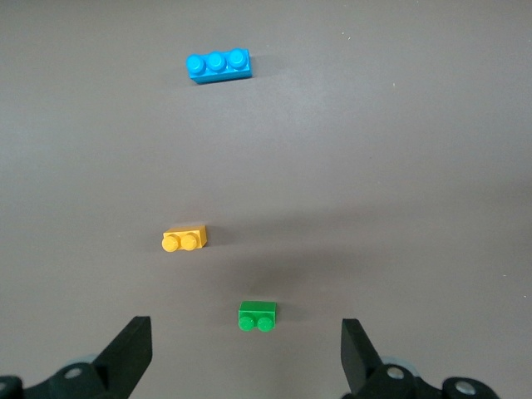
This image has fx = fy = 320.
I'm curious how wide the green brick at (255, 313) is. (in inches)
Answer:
2.4 in
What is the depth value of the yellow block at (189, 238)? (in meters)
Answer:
0.521 m
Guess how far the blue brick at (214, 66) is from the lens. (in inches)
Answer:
18.8 in
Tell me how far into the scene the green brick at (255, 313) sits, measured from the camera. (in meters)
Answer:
0.548 m
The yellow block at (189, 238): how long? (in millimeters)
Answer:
71 mm
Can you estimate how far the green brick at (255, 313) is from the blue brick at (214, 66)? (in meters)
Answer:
0.401 m
